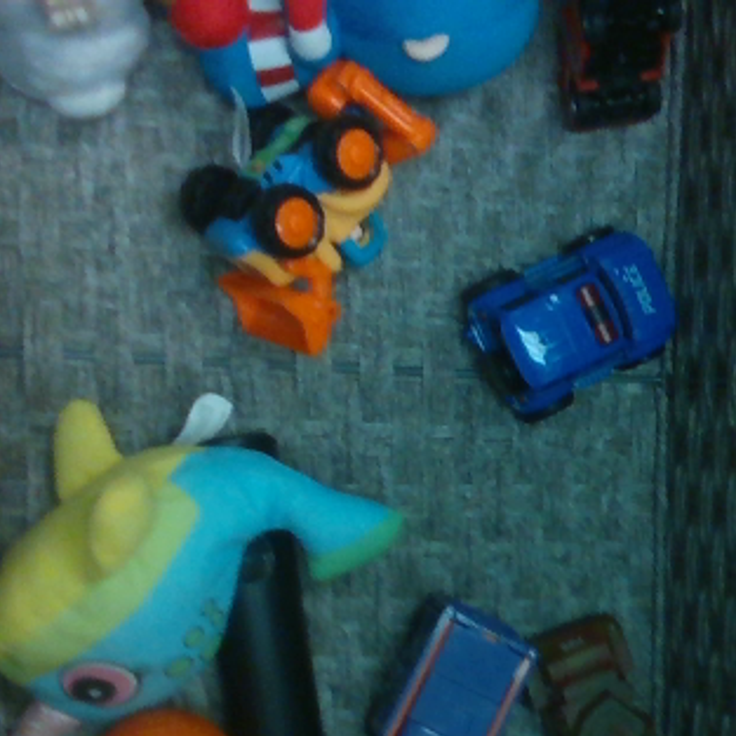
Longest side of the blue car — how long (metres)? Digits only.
0.085
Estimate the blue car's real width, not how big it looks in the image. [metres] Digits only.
0.057
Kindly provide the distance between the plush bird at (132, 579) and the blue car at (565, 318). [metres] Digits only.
0.205
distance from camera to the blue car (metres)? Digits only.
0.600
